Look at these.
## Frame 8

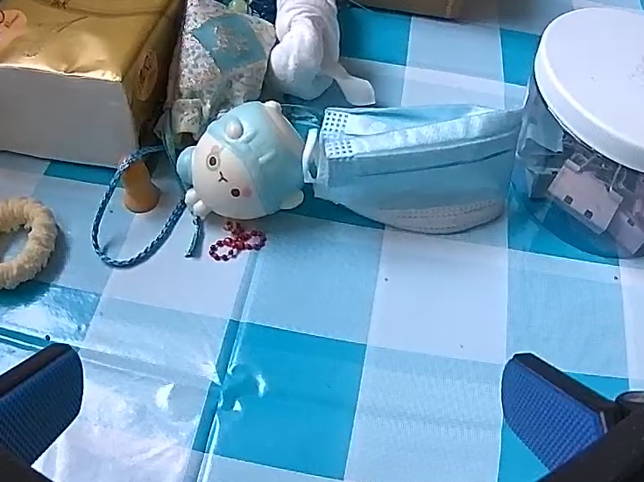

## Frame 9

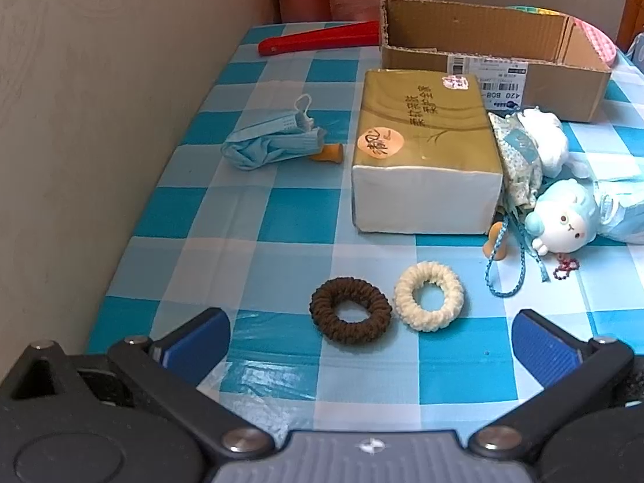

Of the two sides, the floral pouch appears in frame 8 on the left.
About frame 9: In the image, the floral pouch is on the right.
